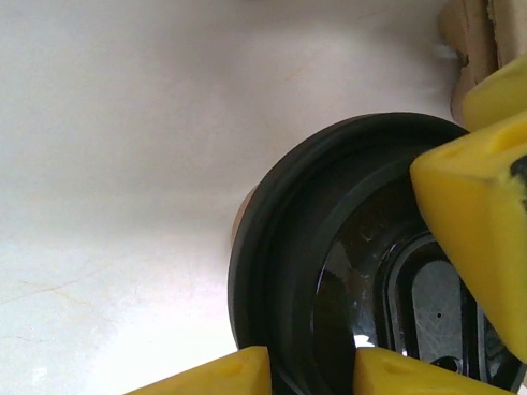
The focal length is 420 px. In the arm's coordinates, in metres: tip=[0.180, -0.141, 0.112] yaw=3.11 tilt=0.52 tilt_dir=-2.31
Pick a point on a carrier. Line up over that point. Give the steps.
Carrier: pixel (498, 18)
Going straight down, the gripper lands at: (312, 367)
Offset right in the image ≈ 0.083 m
Offset up in the image ≈ 0.097 m
Image right, in the arm's axes = (cos(yaw), sin(yaw)) = (cos(3.11), sin(3.11)) = (-1.000, 0.032)
Image up, in the arm's axes = (-sin(yaw), cos(yaw)) = (-0.032, -1.000)
Move = offset right * image right + offset up * image up = 0.083 * (-1.000, 0.032) + 0.097 * (-0.032, -1.000) = (-0.086, -0.094) m
Target = tip + move = (0.180, -0.141) + (-0.086, -0.094) = (0.094, -0.235) m
Distance to move = sqrt((-0.086)^2 + (-0.094)^2) = 0.127 m
Already lined up (within 0.02 m)? 0.127 >= 0.02, so no
